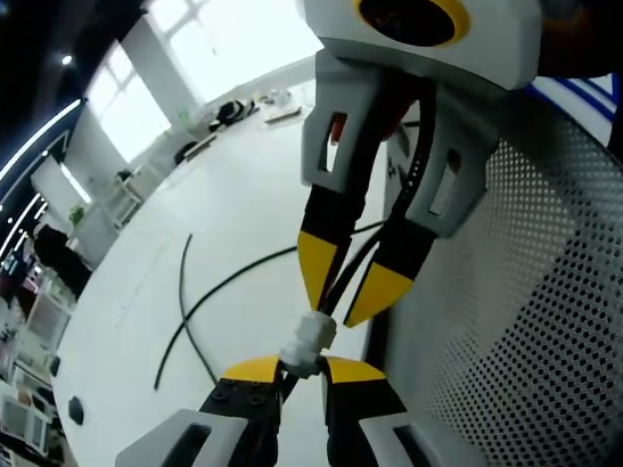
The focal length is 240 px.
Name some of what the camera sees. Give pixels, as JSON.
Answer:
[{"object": "cable gland", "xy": [309, 336]}]

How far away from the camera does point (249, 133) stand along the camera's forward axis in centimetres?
99.0

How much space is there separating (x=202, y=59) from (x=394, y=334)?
285.0 centimetres

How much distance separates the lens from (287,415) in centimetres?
20.3

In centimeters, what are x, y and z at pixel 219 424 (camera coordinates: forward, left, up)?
(5.0, 2.7, -5.5)

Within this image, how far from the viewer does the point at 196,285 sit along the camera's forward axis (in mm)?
407

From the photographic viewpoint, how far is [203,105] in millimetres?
2285

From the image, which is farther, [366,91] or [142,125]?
[142,125]

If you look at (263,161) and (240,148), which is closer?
(263,161)

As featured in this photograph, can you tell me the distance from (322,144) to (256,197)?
18.14 inches

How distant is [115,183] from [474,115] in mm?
3609

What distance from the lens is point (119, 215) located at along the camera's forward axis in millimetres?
2445

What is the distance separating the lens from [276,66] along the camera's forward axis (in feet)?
6.31

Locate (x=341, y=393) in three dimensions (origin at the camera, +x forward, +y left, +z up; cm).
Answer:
(7.2, -1.1, -5.7)

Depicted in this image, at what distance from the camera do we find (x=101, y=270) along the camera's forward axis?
2.366 ft

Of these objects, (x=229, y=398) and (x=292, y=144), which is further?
(x=292, y=144)

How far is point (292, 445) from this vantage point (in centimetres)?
17.5

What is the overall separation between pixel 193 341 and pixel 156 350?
0.10 metres
